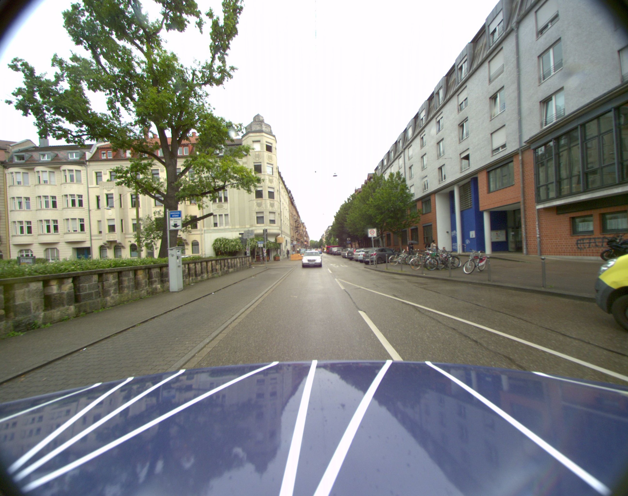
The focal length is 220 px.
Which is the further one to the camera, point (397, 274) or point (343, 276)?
point (343, 276)

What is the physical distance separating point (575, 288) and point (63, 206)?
52.2 meters

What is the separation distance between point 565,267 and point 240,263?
19308 millimetres

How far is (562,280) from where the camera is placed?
8.07 m

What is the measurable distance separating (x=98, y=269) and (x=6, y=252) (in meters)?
46.0

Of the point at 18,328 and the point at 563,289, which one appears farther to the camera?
the point at 563,289

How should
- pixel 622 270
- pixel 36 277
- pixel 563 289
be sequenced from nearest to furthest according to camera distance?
1. pixel 622 270
2. pixel 36 277
3. pixel 563 289

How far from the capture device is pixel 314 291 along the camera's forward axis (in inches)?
355

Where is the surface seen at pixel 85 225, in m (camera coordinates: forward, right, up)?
(35.00, -36.50, 3.95)

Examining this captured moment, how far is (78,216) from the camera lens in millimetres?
31891

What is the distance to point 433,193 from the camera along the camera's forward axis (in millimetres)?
25426

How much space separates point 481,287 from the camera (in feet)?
27.0

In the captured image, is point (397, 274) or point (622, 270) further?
point (397, 274)

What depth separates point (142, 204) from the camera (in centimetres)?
3224

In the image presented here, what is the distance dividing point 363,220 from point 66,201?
4365 cm

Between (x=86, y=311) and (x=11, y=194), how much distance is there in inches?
1873

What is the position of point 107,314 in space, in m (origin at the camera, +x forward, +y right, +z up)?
(6.12, -5.76, -1.79)

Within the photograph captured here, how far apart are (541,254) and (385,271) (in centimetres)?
962

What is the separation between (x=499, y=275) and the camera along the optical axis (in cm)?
1013

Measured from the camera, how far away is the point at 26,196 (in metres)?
32.0

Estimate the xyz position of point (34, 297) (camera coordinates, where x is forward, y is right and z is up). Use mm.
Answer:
(4664, -5930, -996)

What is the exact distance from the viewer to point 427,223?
90.0 feet

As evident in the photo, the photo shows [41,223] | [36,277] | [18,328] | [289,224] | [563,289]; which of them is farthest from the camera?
[289,224]
